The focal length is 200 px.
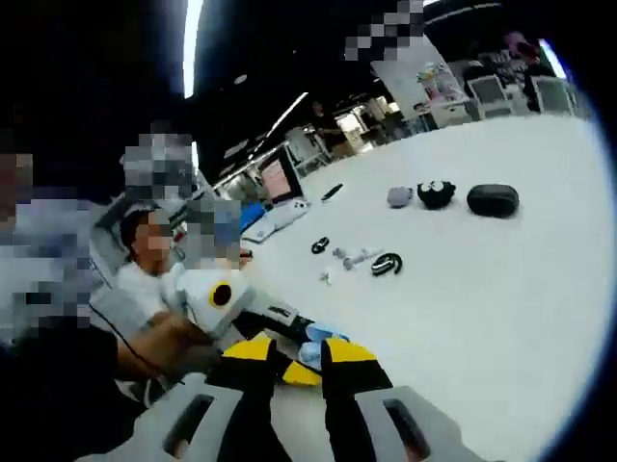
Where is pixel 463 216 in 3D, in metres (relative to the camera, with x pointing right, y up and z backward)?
(0.242, 0.042, -0.231)

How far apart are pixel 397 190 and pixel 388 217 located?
61mm

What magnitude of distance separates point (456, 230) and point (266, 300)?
267 mm

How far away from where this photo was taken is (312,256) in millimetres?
402

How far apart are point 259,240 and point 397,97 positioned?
492.5 centimetres

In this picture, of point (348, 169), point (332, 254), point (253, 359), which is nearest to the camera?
point (253, 359)

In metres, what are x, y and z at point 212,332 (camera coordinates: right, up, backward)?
(-0.091, -0.091, -0.180)

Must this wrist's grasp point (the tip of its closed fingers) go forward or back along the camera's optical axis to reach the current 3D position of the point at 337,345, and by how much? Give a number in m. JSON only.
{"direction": "back", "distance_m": 0.029}

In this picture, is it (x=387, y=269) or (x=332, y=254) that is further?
(x=332, y=254)

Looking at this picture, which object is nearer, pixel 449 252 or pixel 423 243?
pixel 449 252

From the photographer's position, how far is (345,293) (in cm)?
26.3

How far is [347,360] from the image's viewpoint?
8.1cm

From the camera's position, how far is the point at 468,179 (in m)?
0.288

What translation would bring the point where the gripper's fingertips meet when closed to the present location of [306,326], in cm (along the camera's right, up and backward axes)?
(-0.7, -2.6, -6.2)

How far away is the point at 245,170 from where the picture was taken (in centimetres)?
562.3

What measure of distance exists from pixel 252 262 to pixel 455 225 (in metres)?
0.512

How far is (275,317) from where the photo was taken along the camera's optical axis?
8.01 inches

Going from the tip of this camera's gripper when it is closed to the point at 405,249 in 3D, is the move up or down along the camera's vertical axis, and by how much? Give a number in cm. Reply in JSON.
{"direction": "up", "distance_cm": 4.7}

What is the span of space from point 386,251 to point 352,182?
0.498 metres

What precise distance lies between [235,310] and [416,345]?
182mm

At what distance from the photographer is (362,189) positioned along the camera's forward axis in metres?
0.587

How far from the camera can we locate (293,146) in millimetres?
5635

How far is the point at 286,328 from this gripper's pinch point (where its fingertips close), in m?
0.078

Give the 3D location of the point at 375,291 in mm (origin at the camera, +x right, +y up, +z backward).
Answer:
(91, -58, -233)

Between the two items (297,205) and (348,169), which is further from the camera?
(348,169)

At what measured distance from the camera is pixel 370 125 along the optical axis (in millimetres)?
4820

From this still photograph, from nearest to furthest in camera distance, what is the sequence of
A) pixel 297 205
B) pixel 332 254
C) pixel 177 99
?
pixel 332 254
pixel 297 205
pixel 177 99
